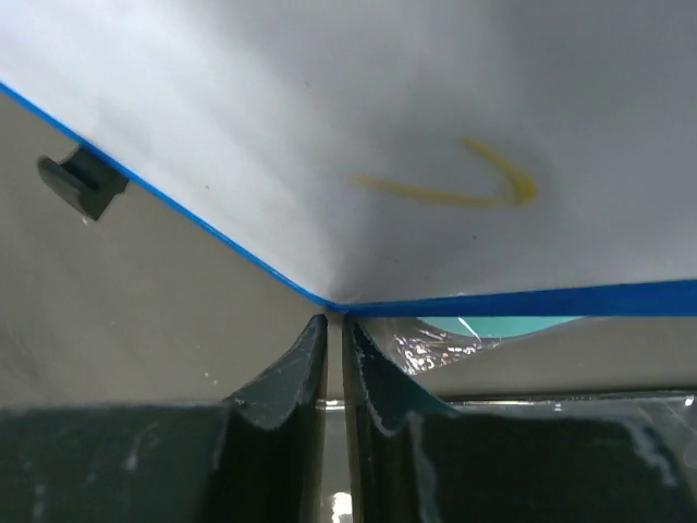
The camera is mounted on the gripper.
Camera distance of the whiteboard at 381,109? Answer in a sentence.
The depth is 4.4 inches.

From this vantage point, how far off is point 428,289? Answer in a sentence.
It's 5.2 inches away.

Guess how far point 540,181 is from the lens. Answer in a sentence.
It's roughly 4.2 inches from the lens.

How far back from the lens is point 378,61? Answer in a sentence.
The camera is 4.2 inches from point 378,61.

